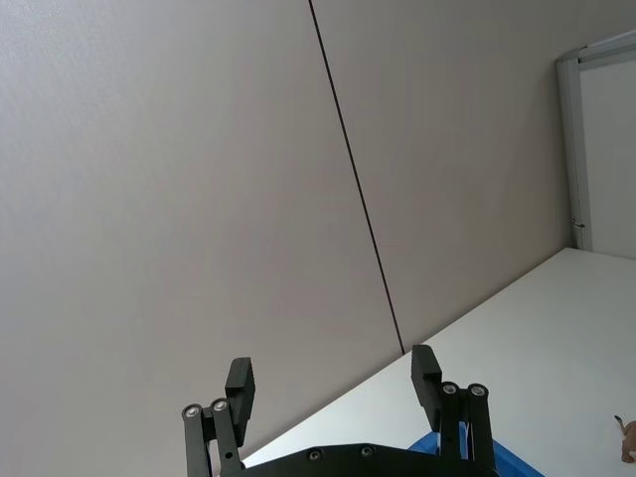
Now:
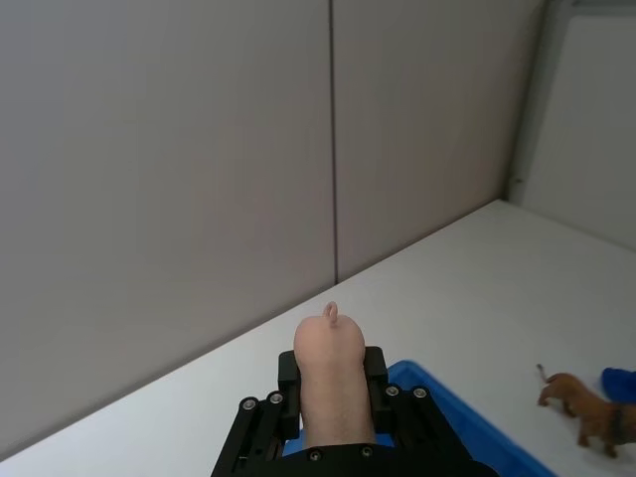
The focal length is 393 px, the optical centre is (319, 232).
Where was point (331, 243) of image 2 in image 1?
[389, 317]
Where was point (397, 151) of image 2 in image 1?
[436, 224]
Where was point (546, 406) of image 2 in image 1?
[631, 463]
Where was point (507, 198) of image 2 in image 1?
[576, 245]
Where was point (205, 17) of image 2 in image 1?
[248, 163]
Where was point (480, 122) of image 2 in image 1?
[518, 181]
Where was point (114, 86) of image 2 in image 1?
[192, 224]
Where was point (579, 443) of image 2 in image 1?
out of view
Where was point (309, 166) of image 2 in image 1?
[352, 253]
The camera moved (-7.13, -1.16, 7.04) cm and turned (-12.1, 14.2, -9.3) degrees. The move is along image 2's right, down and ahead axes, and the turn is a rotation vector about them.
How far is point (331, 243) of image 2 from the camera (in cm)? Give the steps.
Same point in image 1: (389, 317)
Lens distortion: small
Without the rotation = (389, 317) rotated by (12.1, -14.2, 9.3) degrees = (283, 234)
Parallax in x = 283 - 331 = -48 px
Pixels from centre = 283 - 319 = -36 px
Depth = (focal length * move right - pixels from centre * move ahead) / parallax = (393 * (-7.13) - (-36) * 7.04) / (-48) = (-2802.09 - (-253.44)) / (-48) = -2548.65 / (-48) = 53.1 cm
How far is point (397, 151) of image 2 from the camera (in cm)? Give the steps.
Same point in image 1: (436, 224)
Lens distortion: small
Without the rotation = (436, 224) rotated by (12.1, -14.2, 9.3) degrees = (343, 153)
Parallax in x = 343 - 397 = -54 px
Pixels from centre = 343 - 319 = 24 px
Depth = (focal length * move right - pixels from centre * move ahead) / parallax = (393 * (-7.13) - 24 * 7.04) / (-54) = (-2802.09 - 168.96) / (-54) = -2971.05 / (-54) = 55.0 cm
